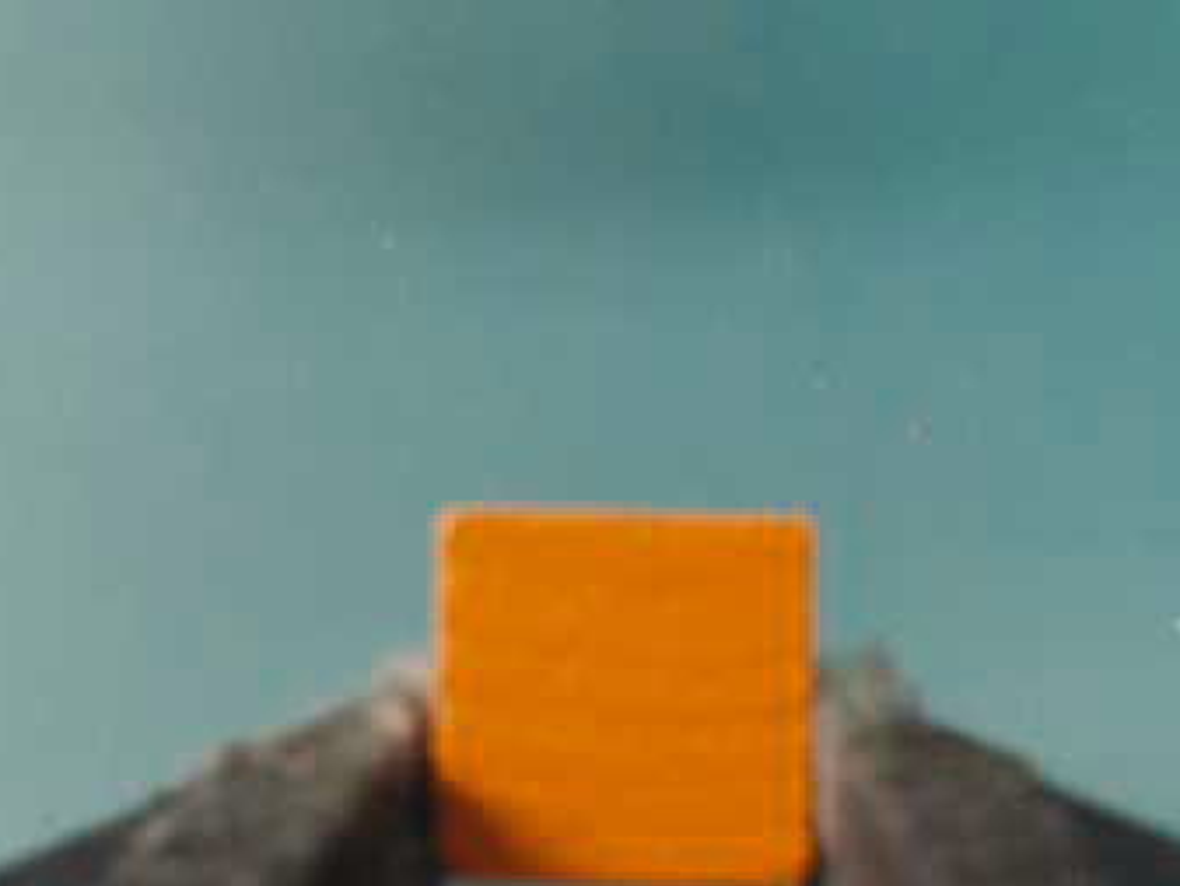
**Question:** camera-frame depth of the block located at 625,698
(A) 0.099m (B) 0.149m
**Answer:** B

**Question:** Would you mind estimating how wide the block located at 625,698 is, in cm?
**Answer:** 2.5cm

